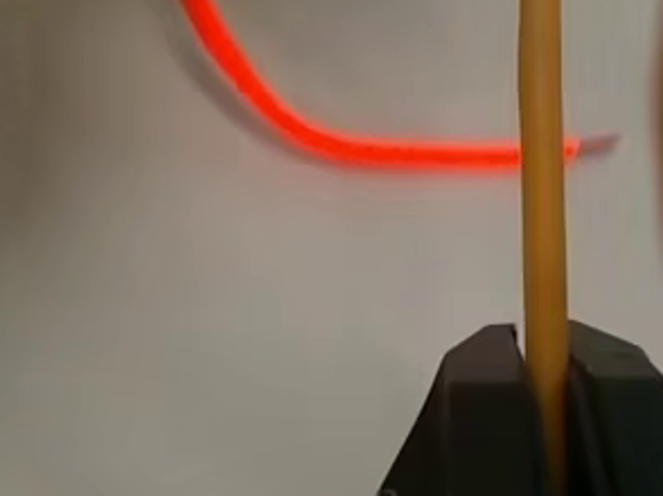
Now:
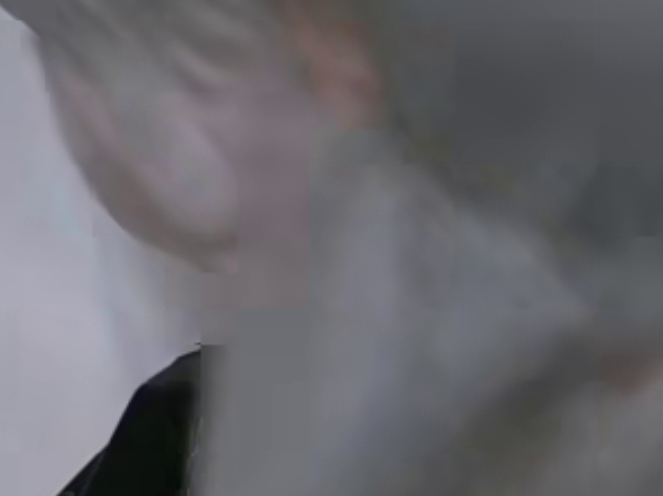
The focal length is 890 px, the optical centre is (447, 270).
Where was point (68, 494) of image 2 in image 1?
on the gripper
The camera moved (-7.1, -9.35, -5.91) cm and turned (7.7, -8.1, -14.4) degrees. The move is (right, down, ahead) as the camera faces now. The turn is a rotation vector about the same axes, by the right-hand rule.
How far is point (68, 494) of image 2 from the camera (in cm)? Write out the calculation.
In image 1: it moves with the camera, so can't triangulate
Estimated depth ≈ 6.9 cm
